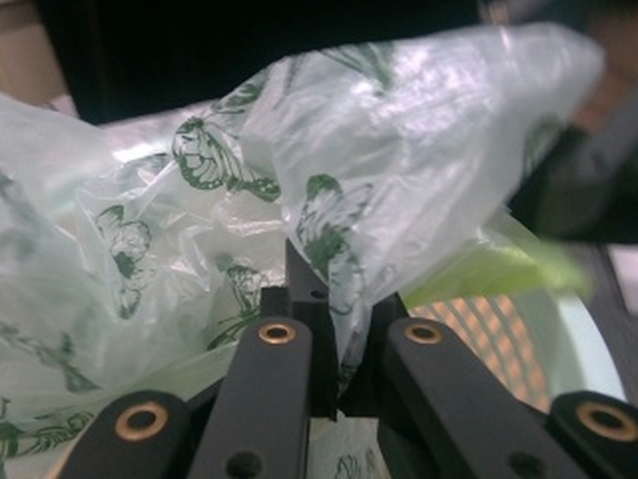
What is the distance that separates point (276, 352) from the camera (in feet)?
0.23

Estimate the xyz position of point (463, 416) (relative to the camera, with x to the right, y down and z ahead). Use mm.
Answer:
(18, 23, 58)

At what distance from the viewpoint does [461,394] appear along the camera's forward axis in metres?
0.06

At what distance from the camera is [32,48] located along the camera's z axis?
1555mm

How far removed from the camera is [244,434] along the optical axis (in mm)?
53

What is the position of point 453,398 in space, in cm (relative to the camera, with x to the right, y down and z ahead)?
(1.8, 2.2, 6.1)

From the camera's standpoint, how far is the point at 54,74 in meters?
1.67

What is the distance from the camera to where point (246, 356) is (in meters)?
0.07

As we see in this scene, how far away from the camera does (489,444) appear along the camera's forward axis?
5.3 centimetres

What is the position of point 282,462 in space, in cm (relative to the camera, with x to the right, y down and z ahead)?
(-0.4, 2.6, 5.0)

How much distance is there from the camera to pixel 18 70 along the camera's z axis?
4.991ft

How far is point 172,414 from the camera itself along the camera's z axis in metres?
0.06
